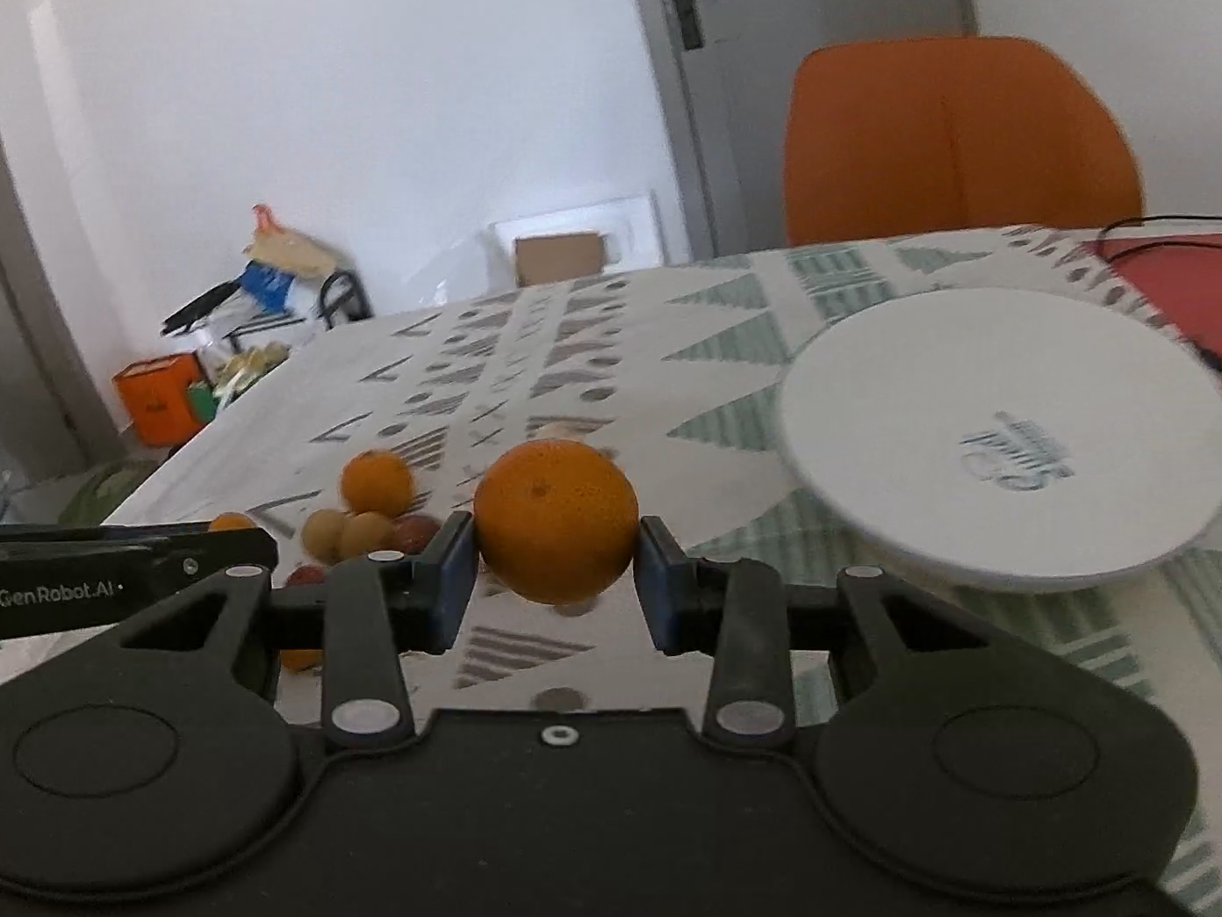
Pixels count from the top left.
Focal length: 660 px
Question: To blur out the part of the white plate at (1011,439) for privacy, which half of the image can stay sharp, left or right? Return JSON.
Answer: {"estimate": "left"}

Question: If I add a logo on one half, which half makes it overlap the part of the white plate at (1011,439), right or left? Return JSON.
Answer: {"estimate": "right"}

